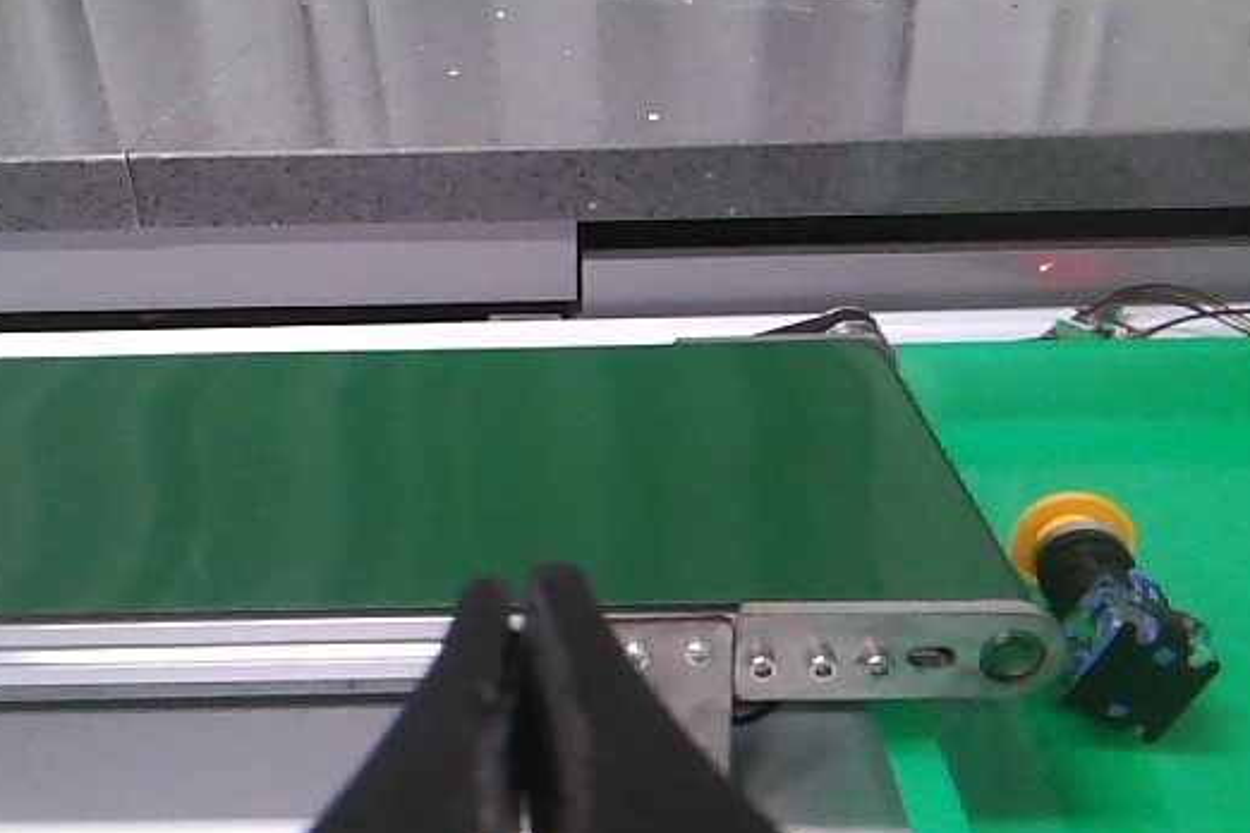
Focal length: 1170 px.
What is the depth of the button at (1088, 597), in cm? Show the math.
Real size ≈ 8.2 cm
Opposite edges: (1028, 510), (1174, 721)
Apparent size = √((1174 − 1028)² + (721 − 510)²) = 257 px
Depth = focal length × real size / apparent size = 1170 × 8.2 / 257 = 37.3 cm
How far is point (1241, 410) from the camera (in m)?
0.50
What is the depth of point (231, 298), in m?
0.63
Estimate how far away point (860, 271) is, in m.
0.61
